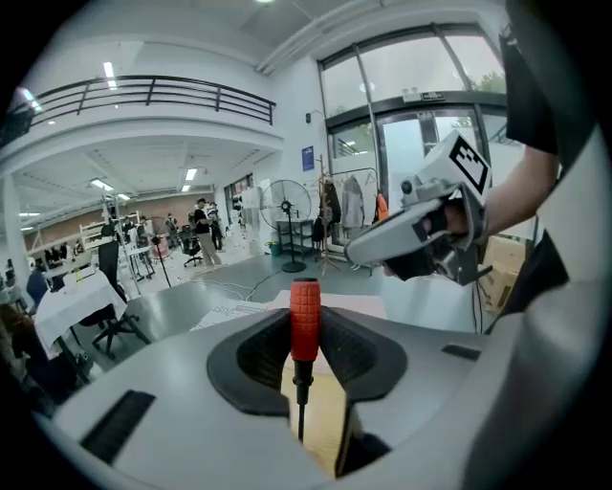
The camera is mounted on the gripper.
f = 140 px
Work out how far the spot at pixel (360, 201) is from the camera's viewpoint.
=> 2.10 m
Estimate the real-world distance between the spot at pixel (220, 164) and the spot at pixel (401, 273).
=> 5.00 m
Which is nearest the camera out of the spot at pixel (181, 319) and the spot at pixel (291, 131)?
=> the spot at pixel (181, 319)
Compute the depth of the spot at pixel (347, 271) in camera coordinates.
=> 2.17 m
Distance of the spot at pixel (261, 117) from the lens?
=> 2.60 m
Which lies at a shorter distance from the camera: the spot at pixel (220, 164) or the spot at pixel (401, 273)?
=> the spot at pixel (401, 273)
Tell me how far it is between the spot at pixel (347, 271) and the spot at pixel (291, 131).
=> 3.01 m
